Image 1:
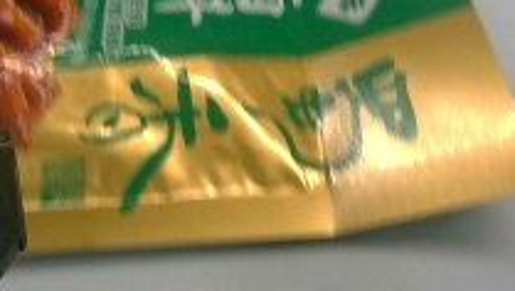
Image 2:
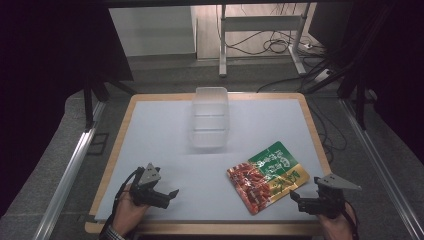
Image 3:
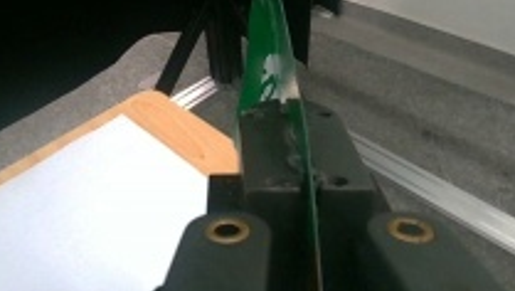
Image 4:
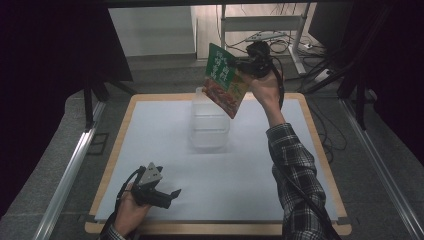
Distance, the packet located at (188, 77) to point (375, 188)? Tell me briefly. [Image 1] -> ~6.8 cm
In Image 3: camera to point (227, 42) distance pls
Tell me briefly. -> Maybe 165.3 cm.
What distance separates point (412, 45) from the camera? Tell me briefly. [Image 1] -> Roughly 16.2 cm from the viewpoint.
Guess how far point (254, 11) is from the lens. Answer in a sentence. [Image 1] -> The depth is 18.5 cm.
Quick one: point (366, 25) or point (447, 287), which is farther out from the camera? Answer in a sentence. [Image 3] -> Point (366, 25) is farther.
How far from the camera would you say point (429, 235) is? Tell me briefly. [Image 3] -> Estimated at 7.2 cm.
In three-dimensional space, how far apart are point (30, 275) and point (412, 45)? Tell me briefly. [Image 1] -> Just about 13.2 cm.
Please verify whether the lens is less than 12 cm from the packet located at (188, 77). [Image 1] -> no
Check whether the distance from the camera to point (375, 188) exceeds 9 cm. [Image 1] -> yes
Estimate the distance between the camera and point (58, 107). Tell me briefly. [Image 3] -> Somewhere near 164.3 cm.
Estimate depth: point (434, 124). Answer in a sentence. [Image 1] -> It's 14.8 cm away.
